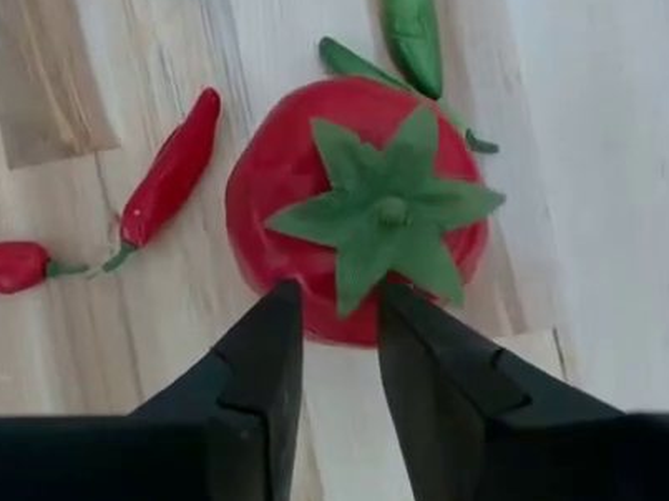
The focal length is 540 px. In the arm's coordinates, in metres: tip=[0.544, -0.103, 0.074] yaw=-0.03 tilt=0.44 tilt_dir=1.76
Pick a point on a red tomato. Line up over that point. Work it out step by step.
Red tomato: at (356, 211)
Where the gripper would land: (338, 304)
Offset right in the image ≈ 0.003 m
Offset up in the image ≈ 0.019 m
Image right, in the arm's axes = (cos(yaw), sin(yaw)) = (cos(-0.03), sin(-0.03)) = (1.000, -0.030)
Image up, in the arm's axes = (-sin(yaw), cos(yaw)) = (0.030, 1.000)
Move = offset right * image right + offset up * image up = 0.003 * (1.000, -0.030) + 0.019 * (0.030, 1.000) = (0.004, 0.019) m
Target = tip + move = (0.544, -0.103) + (0.004, 0.019) = (0.548, -0.084) m
Length of the move = sqrt(0.004^2 + 0.019^2) = 0.019 m
Lined up before moving (within 0.02 m)? 0.019 < 0.02, so yes
